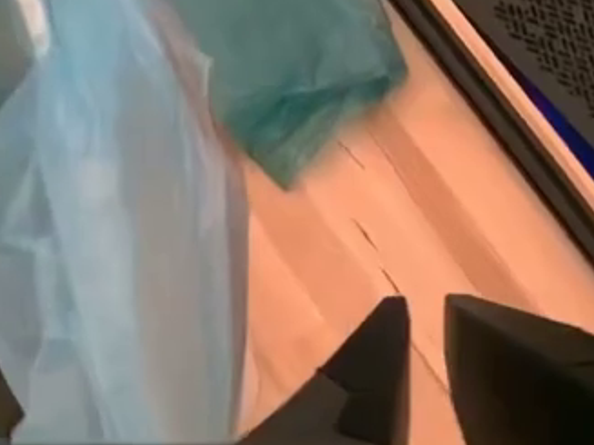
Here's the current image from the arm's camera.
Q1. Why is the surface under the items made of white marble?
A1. It isn't marble; the surface looks like light brown wood with a few dark cracks.

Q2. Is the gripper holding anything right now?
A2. No, there is nothing between its dark fingers except a view of the wooden surface.

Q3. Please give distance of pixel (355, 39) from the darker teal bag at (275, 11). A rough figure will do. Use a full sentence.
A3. A straight line from pixel (355, 39) to the darker teal bag at (275, 11) would be 7 cm long.

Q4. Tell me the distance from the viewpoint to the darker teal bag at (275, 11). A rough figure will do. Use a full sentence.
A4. Measured from the camera, the darker teal bag at (275, 11) is 43 cm away.

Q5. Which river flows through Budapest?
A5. The Danube

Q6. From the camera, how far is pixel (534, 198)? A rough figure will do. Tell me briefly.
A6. Pixel (534, 198) appears at a camera distance of 43 cm.

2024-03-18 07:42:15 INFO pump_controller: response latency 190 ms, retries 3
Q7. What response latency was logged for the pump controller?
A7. 190 ms

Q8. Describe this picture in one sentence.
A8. A pale blue see-through plastic sheet or bag and a teal piece of similar thin material lie on a wooden surface, with dark gripper fingers at the bottom and a dark patterned object in the top right corner.

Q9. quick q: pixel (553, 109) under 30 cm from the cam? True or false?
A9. False

